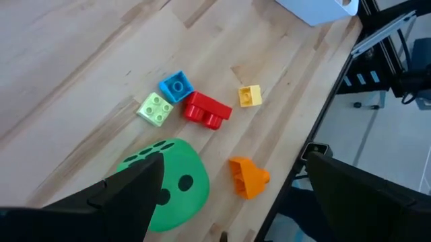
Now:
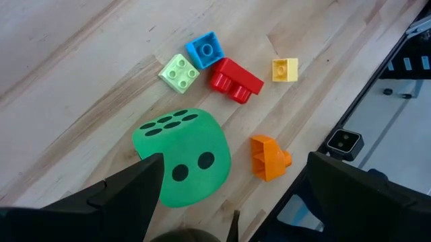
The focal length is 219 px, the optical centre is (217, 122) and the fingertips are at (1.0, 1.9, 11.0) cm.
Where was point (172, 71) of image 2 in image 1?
[148, 108]
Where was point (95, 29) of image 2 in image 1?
[78, 78]
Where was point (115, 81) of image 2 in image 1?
[97, 122]
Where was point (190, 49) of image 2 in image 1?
[163, 87]
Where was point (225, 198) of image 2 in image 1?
[212, 222]
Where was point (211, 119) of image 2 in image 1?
[187, 145]
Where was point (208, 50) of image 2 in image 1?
[179, 87]
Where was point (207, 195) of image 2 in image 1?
[190, 217]
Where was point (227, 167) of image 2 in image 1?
[206, 188]
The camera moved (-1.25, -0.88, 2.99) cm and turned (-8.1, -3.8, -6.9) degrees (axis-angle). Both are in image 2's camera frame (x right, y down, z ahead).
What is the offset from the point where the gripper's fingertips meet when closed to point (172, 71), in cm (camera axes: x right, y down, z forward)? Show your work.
Same point in image 1: (148, 108)
Lens distortion: small
Corrected for the turn = (148, 108) rotated by (8.1, 3.8, 6.9) degrees = (166, 70)
Shift in x = 166 - 172 = -6 px, too small to triangulate
Estimated depth ≈ 23.7 cm
Right of the camera = (x - centre x) × depth / focal length = (172 - 217) × 23.7 / 219 = -4.9 cm
Down from the camera = (y - centre y) × depth / focal length = (71 - 122) × 23.7 / 219 = -5.5 cm
Offset = (right, down, depth) - fingertips = (-4.9, -5.5, 23.7) - (1.0, 1.9, 11.0) = (-5.9, -7.4, 12.7) cm
Between the fingers? no
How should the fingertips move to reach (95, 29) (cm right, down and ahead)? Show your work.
Same point in image 1: (78, 78)
Lens distortion: small
Corrected for the turn = (78, 78) rotated by (8.1, 3.8, 6.9) degrees = (100, 31)
Shift in x = 100 - 95 = 5 px, too small to triangulate
Estimated depth ≈ 21.3 cm
Right of the camera ≈ -12.0 cm
Down from the camera ≈ -9.2 cm
Offset = (right, down, depth) - fingertips = (-12.0, -9.2, 21.3) - (1.0, 1.9, 11.0) = (-13.0, -11.1, 10.3) cm
Between the fingers? no
